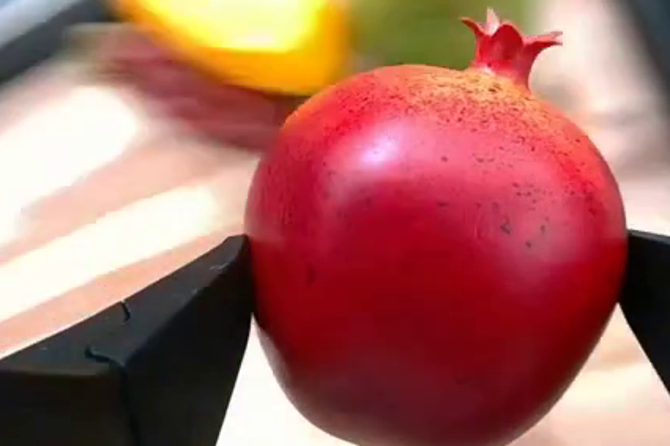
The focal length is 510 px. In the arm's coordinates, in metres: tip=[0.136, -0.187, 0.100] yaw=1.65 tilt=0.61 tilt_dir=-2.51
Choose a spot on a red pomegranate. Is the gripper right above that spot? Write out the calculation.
Red pomegranate: pixel (439, 254)
Spot straight below the gripper: (432, 253)
Error right in the image ≈ 0.010 m
Error up in the image ≈ 0.000 m
Image right, in the arm's axes = (cos(yaw), sin(yaw)) = (cos(1.65), sin(1.65)) = (-0.079, 0.997)
Image up, in the arm's axes = (-sin(yaw), cos(yaw)) = (-0.997, -0.079)
Move = error right · image right + error up · image up = 0.010 · (-0.079, 0.997) + 0.000 · (-0.997, -0.079) = (-0.001, 0.010) m
New position = tip + move = (0.136, -0.187) + (-0.001, 0.010) = (0.135, -0.177) m
Length of the move = √((-0.001)² + 0.010²) = 0.010 m
Lined up (within 0.02 m)? 0.010 < 0.02, so yes
